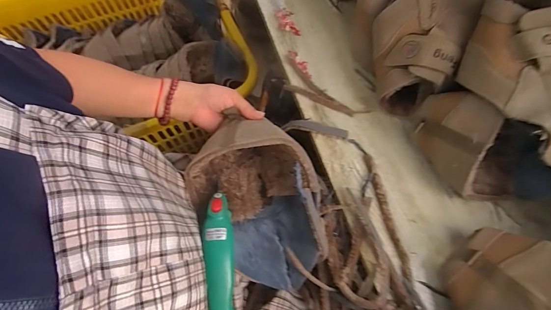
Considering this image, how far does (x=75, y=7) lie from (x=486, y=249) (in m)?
1.125

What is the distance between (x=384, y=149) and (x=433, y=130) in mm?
83

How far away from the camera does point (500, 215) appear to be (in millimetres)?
464

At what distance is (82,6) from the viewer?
0.894m

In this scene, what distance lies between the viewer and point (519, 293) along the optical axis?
34.8cm

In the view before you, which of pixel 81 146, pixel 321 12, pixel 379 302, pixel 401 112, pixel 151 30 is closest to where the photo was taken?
pixel 81 146

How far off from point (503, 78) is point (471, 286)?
0.857ft

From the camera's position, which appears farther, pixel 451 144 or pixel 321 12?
pixel 321 12

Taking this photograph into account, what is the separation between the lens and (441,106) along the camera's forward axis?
43.8 cm

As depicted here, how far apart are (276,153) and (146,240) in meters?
0.243

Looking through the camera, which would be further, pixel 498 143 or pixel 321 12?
pixel 321 12

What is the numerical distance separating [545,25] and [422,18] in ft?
0.465

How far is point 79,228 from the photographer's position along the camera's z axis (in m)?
0.217

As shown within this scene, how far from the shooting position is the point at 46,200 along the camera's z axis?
0.664 feet

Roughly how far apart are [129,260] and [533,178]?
0.528m

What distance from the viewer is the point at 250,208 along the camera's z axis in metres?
0.454

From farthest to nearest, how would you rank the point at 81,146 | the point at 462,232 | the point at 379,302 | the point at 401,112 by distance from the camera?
the point at 401,112, the point at 462,232, the point at 379,302, the point at 81,146

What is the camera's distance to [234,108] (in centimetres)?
46.9

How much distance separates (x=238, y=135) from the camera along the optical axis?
410mm

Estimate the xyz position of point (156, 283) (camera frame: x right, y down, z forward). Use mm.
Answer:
(-105, 114, 272)

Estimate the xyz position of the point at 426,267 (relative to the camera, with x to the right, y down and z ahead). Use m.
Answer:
(0.213, 0.159, 0.431)

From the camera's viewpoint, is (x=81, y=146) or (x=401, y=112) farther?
(x=401, y=112)

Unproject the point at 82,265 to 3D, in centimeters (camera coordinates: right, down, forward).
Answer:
(-13.4, 7.7, 21.2)
